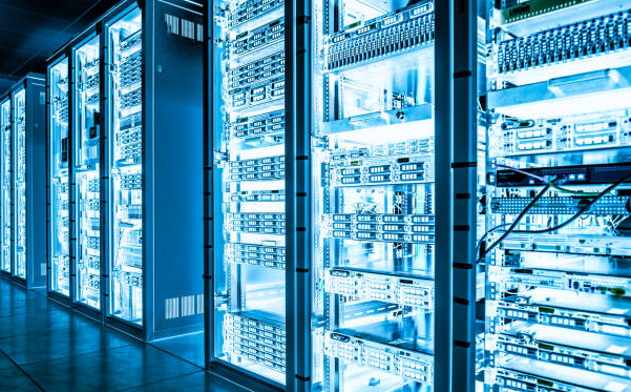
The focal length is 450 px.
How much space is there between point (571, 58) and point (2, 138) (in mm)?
8969

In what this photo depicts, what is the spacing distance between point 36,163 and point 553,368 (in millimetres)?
7243

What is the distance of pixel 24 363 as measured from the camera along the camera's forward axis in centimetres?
335

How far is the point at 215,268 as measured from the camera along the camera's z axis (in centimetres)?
305

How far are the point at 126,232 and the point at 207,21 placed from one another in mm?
2295

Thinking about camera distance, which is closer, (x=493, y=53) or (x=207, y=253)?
(x=493, y=53)

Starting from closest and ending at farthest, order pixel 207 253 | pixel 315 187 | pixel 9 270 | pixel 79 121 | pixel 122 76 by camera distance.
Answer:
pixel 315 187 → pixel 207 253 → pixel 122 76 → pixel 79 121 → pixel 9 270

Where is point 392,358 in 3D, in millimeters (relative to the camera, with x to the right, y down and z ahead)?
(342, 727, 2019)

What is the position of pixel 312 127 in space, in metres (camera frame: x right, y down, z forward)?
(-0.02, -0.36, 2.41)

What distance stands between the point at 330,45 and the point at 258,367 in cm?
216

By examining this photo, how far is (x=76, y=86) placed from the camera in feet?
16.8

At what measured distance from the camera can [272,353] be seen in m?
2.68

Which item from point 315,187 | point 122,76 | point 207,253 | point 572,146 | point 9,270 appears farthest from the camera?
point 9,270

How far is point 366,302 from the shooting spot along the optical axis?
2614 mm

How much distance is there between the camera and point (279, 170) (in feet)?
8.62

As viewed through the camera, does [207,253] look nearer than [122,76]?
Yes

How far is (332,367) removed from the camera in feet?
7.78

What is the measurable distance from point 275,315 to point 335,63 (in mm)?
1610

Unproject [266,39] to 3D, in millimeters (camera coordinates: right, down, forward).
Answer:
(-296, -939, 2708)

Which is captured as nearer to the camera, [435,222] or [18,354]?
[435,222]

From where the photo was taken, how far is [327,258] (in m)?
2.42

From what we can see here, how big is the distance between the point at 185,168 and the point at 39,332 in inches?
81.7

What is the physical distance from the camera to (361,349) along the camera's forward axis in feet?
7.03
